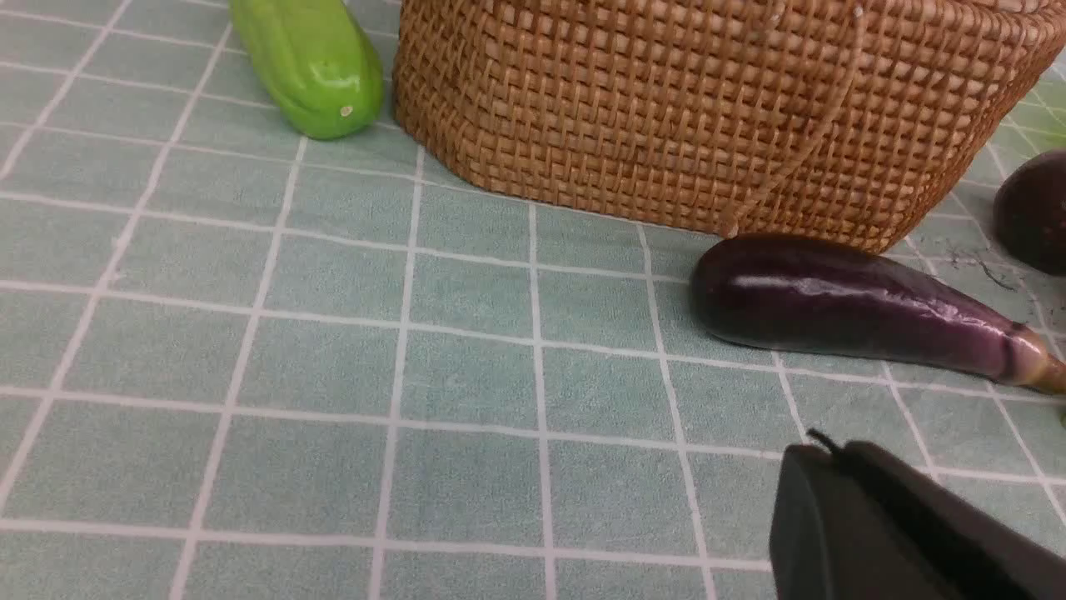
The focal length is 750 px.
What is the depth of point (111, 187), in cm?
28.1
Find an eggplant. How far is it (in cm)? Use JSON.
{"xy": [859, 309], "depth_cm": 28.8}
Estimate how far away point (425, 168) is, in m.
0.335
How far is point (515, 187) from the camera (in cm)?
32.9
